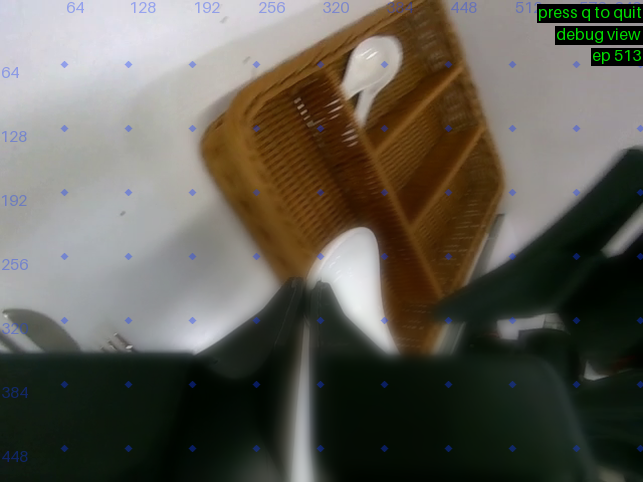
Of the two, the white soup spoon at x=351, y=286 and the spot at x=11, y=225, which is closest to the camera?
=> The white soup spoon at x=351, y=286.
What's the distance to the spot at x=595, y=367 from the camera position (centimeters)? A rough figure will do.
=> About 20 cm.
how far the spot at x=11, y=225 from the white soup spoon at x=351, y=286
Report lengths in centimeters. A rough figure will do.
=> About 19 cm.
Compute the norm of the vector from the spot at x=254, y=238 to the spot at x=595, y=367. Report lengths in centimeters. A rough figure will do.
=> About 24 cm.
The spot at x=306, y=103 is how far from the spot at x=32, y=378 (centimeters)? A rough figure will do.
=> About 35 cm.
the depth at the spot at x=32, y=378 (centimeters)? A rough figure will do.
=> About 3 cm.
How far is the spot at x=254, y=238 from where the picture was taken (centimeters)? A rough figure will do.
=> About 32 cm.
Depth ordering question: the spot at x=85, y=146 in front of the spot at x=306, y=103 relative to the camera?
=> Yes.
